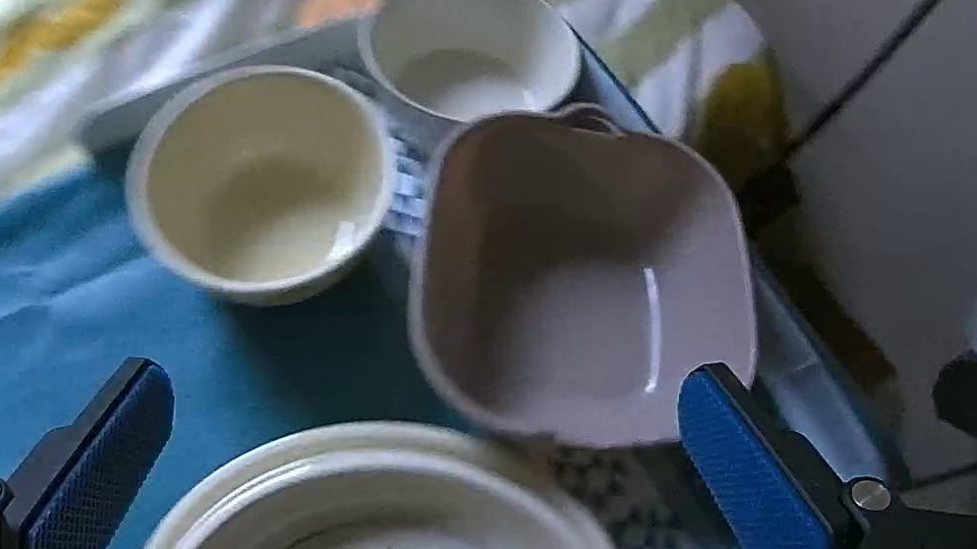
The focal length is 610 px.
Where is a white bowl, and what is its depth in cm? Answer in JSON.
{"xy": [457, 46], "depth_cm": 35.2}
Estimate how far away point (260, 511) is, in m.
0.193
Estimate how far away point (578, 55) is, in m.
0.309
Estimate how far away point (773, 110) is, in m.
0.688
